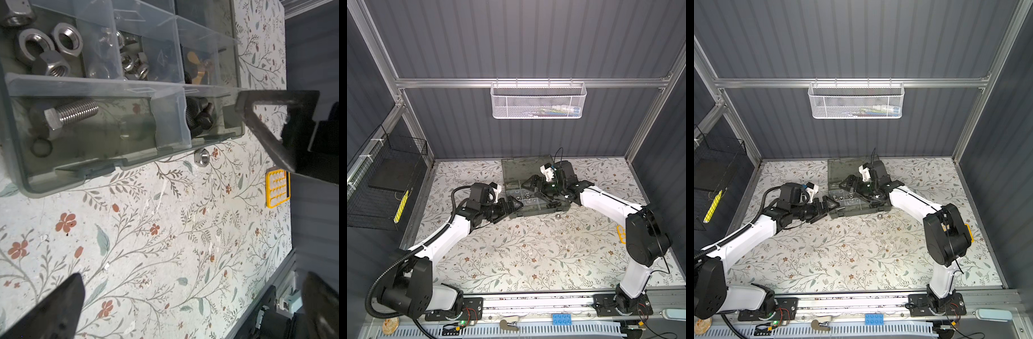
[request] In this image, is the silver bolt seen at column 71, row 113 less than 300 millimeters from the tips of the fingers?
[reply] yes
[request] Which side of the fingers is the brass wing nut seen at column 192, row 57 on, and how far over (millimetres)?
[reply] right 4
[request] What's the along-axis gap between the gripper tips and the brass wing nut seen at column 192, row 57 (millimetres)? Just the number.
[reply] 277
